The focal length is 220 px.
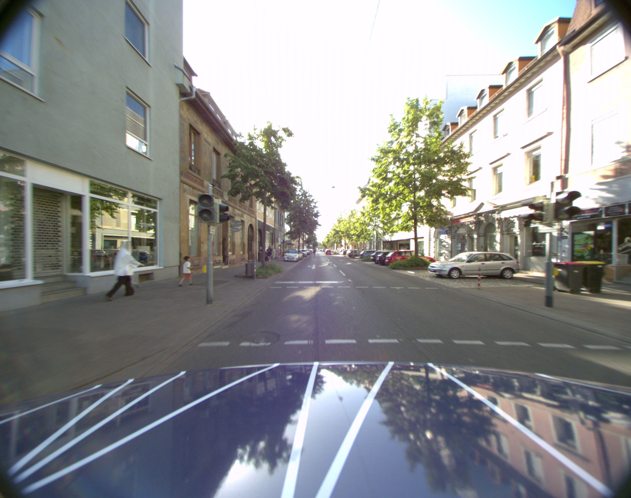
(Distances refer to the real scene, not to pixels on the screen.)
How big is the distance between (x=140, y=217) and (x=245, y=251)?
1084 centimetres

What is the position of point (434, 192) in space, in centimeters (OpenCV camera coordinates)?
(681, -341, 1284)

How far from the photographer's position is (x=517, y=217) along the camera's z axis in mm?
13983

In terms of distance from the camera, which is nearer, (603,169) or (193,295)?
(193,295)

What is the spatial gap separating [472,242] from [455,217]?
8.67ft

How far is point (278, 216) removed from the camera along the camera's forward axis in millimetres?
35586

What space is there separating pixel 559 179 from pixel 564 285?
24.5ft

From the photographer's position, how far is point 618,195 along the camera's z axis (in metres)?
9.27

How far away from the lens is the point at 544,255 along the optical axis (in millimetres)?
13018

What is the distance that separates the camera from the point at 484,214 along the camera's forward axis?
54.5 feet

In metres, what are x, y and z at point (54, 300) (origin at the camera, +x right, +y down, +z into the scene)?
(-6.36, 1.19, 5.38)

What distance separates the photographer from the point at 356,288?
9507 mm

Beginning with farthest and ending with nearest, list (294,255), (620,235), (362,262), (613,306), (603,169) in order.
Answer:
(362,262) > (294,255) > (620,235) > (603,169) > (613,306)

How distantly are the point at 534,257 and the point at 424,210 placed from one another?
819 centimetres

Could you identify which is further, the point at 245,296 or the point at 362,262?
the point at 362,262

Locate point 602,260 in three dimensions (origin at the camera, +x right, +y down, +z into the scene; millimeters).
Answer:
(13432, 437, 10416)

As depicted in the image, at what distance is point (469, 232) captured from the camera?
18744 millimetres

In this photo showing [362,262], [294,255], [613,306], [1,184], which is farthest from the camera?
[362,262]

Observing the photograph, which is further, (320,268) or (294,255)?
(294,255)

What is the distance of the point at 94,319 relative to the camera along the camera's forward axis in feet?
15.8

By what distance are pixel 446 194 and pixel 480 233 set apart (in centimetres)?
657

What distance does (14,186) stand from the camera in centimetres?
469

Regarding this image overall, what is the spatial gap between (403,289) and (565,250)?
944cm
